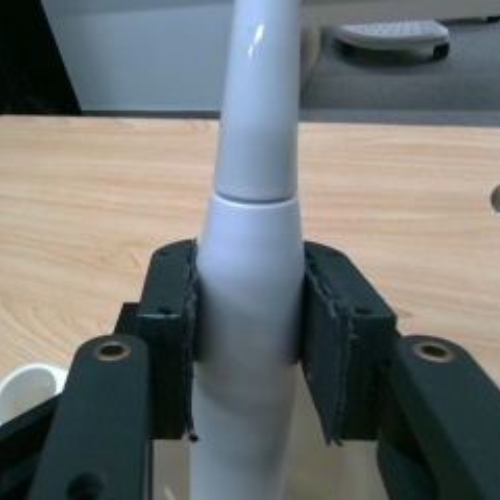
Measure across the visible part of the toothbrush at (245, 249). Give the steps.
Real span ≈ 2.1 cm
Edge pixels: (199, 248), (303, 251)
Span in pixels = √((303 − 199)² + (251 − 248)²) = 104 px
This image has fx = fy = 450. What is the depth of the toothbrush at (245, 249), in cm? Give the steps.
Distance = focal length × real span / span in pixels = 450 × 2.1 / 104 = 9.1 cm
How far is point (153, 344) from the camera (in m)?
0.075
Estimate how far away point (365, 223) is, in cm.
29.2
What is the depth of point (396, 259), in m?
0.266
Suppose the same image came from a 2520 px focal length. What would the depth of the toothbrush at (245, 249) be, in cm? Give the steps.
Distance = focal length × real span / span in pixels = 2520 × 2.1 / 104 = 50.9 cm
